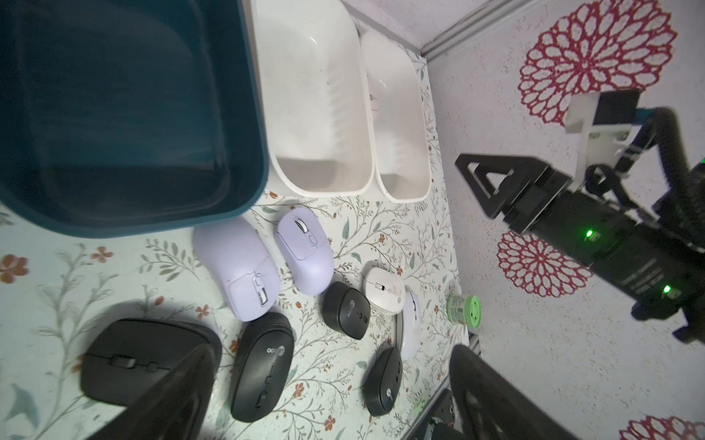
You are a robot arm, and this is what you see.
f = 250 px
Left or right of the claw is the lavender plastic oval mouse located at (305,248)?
My answer: left.
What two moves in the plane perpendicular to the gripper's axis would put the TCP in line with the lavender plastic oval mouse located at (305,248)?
To line the gripper up with the lavender plastic oval mouse located at (305,248) in its own frame, it should move 3.6 centimeters to the left and 7.5 centimeters down.
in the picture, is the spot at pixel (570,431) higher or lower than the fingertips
In the picture, the spot at pixel (570,431) appears lower than the fingertips.
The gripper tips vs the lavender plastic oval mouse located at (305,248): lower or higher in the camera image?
In the camera image, the gripper tips appear lower than the lavender plastic oval mouse located at (305,248).
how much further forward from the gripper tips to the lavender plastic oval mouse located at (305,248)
The lavender plastic oval mouse located at (305,248) is 18.5 centimeters ahead.
